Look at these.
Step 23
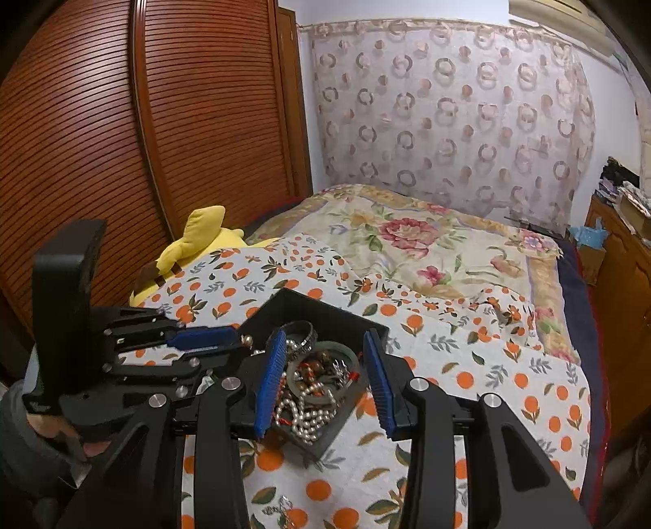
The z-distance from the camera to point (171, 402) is 6.4 cm.
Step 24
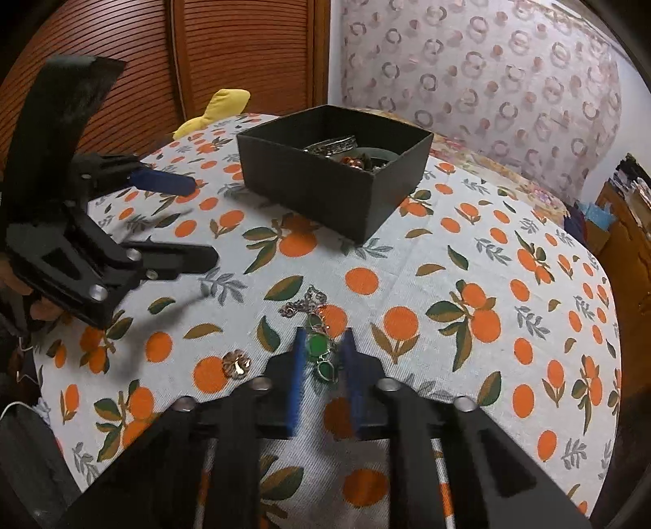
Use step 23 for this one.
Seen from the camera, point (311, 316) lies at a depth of 27.2 cm.
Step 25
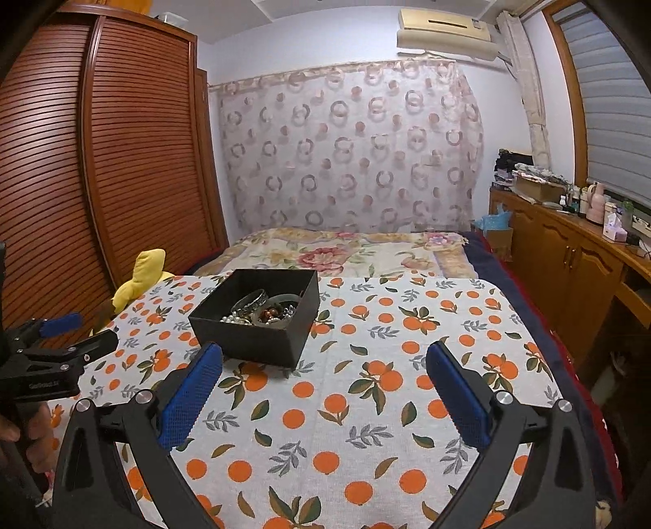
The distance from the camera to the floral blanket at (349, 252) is 126.4 cm.
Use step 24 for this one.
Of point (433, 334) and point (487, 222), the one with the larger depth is point (487, 222).
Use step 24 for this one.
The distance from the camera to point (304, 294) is 15.0 cm.
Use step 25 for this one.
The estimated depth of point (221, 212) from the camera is 214.9 cm.
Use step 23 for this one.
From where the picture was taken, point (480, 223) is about 105.5 cm away.
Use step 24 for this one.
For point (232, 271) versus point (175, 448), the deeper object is point (232, 271).
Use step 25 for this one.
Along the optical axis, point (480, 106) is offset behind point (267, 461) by 129.8 cm.
